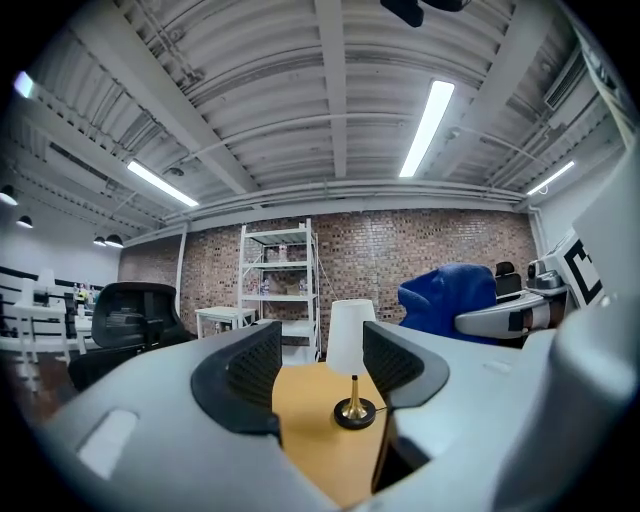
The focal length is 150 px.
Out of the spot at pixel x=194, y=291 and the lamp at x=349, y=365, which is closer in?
Closer: the lamp at x=349, y=365

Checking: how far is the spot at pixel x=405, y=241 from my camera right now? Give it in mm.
Its depth is about 2289 millimetres.

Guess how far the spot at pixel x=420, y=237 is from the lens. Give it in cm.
It's 227.2 centimetres away.

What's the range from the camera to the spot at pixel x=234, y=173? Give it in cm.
Around 182.4 centimetres.

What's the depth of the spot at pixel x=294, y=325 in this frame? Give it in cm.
The spot at pixel x=294, y=325 sits about 189.0 centimetres away.

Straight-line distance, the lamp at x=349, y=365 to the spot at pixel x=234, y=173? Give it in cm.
The distance is about 242.5 centimetres.

